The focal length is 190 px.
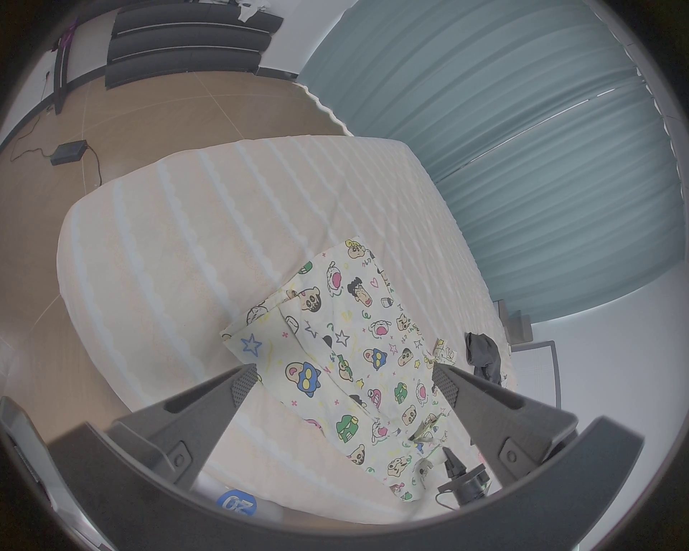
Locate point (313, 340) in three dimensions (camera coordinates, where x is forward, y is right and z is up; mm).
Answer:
(262, -44, -94)

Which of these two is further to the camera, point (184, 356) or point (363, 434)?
point (363, 434)

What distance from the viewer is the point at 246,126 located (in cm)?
88.8

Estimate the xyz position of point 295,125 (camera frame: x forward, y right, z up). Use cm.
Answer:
(117.0, -37.1, 116.3)

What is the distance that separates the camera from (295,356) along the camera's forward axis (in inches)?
9.17

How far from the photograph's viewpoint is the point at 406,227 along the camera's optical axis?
1.916 feet

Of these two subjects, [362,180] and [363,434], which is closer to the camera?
[363,434]

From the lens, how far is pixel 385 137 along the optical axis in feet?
4.347

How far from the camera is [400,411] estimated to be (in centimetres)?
33.9

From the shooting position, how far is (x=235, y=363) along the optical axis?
0.195 m

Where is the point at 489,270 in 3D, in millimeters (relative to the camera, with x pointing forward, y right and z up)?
(1402, 1301, 48)

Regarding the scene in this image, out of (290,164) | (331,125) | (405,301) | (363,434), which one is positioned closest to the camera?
(363,434)

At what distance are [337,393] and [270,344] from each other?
13.1 centimetres

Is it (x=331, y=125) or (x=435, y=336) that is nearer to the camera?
(x=435, y=336)

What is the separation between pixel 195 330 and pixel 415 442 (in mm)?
485

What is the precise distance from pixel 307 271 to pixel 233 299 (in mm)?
123

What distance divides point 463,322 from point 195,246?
874 millimetres

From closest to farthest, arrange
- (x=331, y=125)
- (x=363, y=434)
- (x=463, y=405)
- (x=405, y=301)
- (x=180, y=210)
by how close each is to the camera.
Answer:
(x=463, y=405) → (x=180, y=210) → (x=363, y=434) → (x=405, y=301) → (x=331, y=125)

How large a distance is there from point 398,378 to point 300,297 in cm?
27.8

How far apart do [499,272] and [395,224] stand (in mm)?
1481

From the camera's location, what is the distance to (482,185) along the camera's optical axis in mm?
1093

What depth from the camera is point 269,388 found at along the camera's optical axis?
0.666ft

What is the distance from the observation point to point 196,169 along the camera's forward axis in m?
0.229
